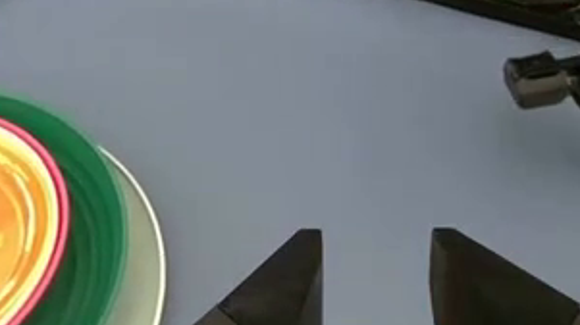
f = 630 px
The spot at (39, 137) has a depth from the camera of 15.9 inches.
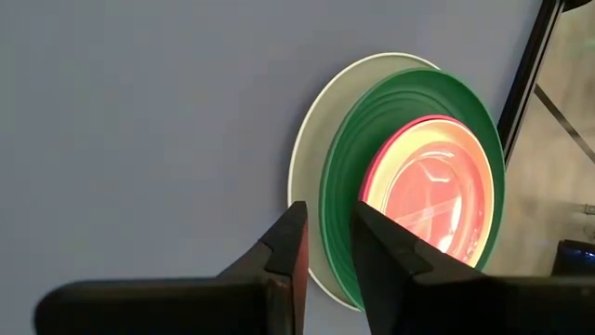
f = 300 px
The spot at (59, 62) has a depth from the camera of 7.5 inches.
